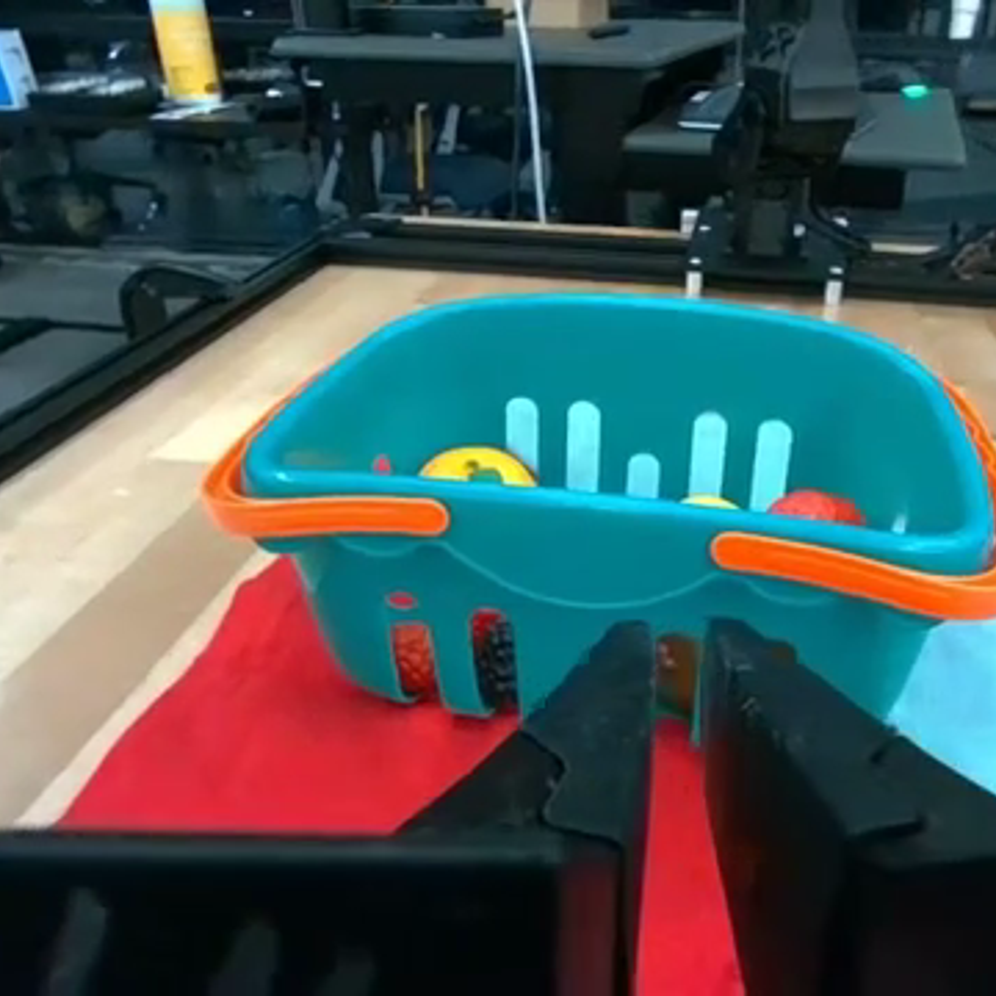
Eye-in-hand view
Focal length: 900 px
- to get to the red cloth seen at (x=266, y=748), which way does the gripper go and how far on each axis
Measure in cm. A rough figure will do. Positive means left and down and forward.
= (+12, +11, +14)
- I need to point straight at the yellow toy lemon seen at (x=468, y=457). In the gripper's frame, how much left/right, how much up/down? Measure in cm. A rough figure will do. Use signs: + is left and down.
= (+6, +5)
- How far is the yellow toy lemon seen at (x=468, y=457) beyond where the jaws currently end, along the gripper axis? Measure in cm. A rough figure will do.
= 24
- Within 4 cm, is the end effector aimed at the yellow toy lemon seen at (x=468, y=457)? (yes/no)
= No.
